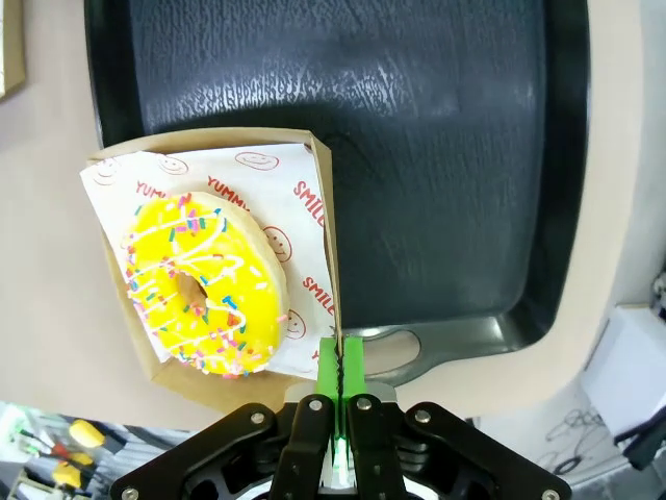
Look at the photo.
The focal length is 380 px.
### I'm trying to tell which is farther from the camera, pixel (19, 309) or pixel (581, 101).
Pixel (19, 309)

### checking depth order, pixel (634, 347) or pixel (456, 43) nearer the camera?
Pixel (456, 43)

### Pixel (634, 347) from pixel (19, 309), distance?
1886 millimetres

